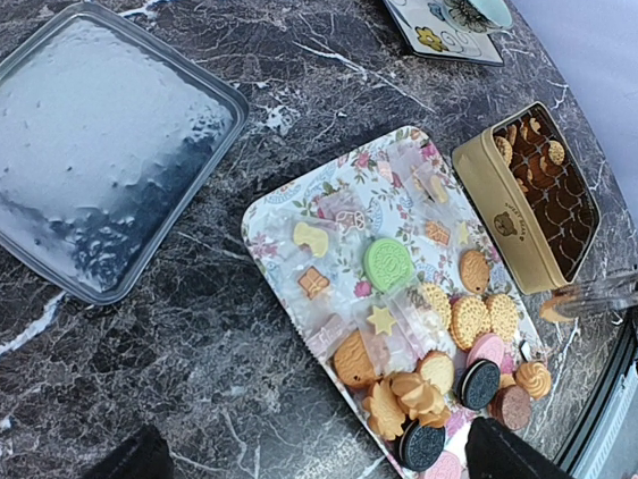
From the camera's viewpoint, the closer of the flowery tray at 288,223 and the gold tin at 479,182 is the flowery tray.
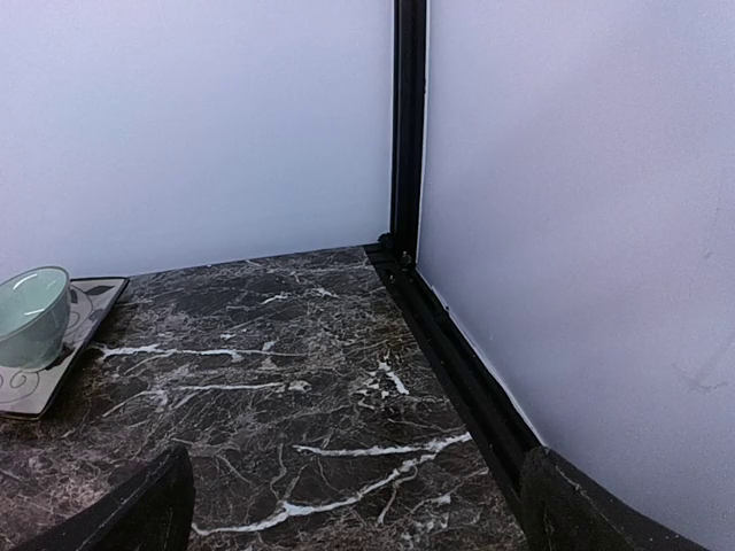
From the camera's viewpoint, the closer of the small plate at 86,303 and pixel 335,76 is the small plate at 86,303.
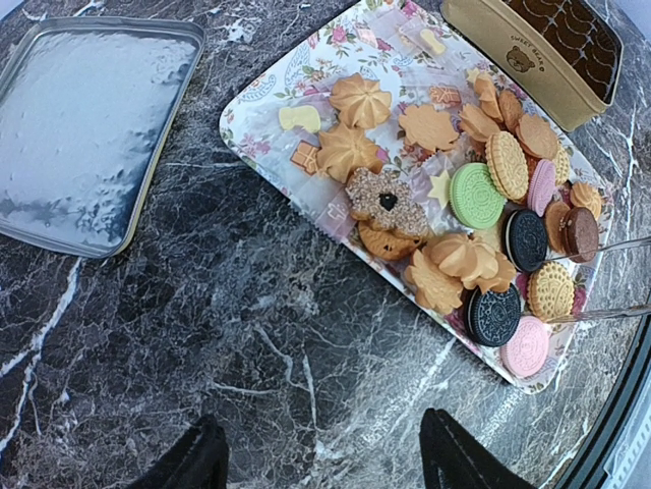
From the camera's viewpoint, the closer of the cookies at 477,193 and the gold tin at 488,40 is the cookies.
